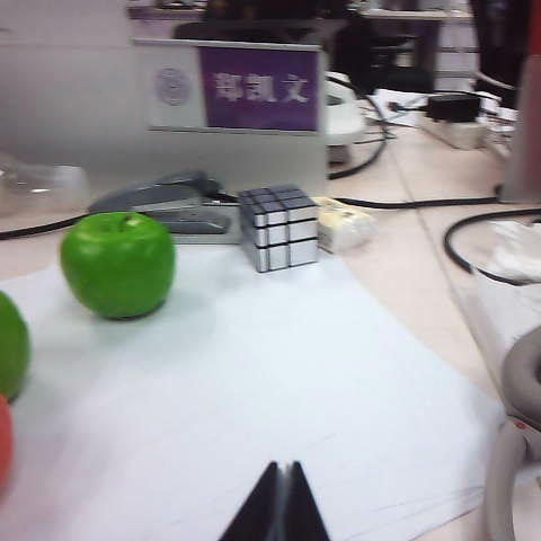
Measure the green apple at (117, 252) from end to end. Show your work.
Real span ≈ 7.8 cm
Edges: (117, 212), (117, 317)
Span in pixels = 317 - 212 = 105 px
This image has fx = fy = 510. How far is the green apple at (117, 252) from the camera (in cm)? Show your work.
Distance = focal length * real span / span in pixels = 510 * 7.8 / 105 = 37.9 cm
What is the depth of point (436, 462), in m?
0.284
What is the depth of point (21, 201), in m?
0.555
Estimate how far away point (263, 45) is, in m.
0.513
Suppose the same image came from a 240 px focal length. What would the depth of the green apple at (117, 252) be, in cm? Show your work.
Distance = focal length * real span / span in pixels = 240 * 7.8 / 105 = 17.8 cm
